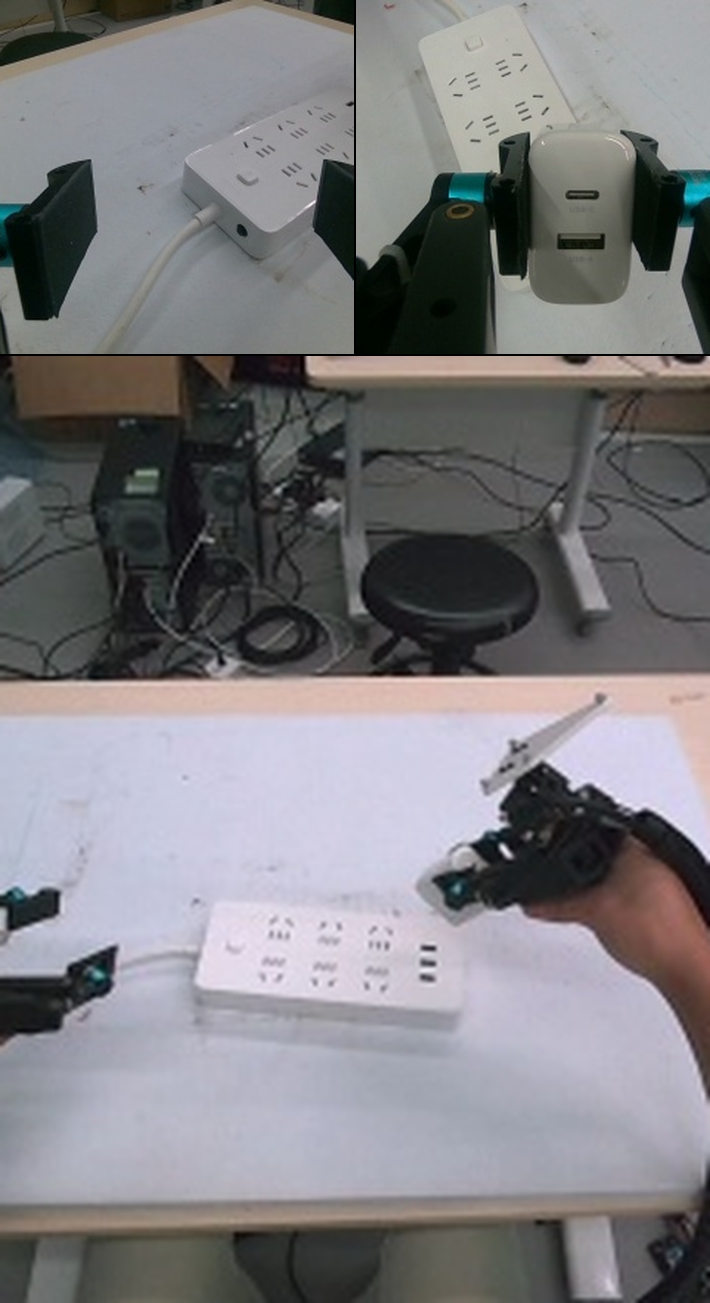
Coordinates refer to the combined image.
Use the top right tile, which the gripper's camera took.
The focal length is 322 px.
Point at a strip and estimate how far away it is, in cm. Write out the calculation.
Pixel: (491, 81)
Endpoints: (441, 112), (548, 68)
Apparent size = sqrt((548 - 441)^2 + (112 - 68)^2) = 116 px
True size: about 8.7 cm
Distance from the camera = focal length * true size / apparent size = 322 * 8.7 / 116 = 24.1 cm
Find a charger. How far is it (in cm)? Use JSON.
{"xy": [577, 214], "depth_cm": 9.2}
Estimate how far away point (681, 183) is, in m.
0.077
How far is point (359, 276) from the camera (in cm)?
5.5
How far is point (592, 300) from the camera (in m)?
0.101
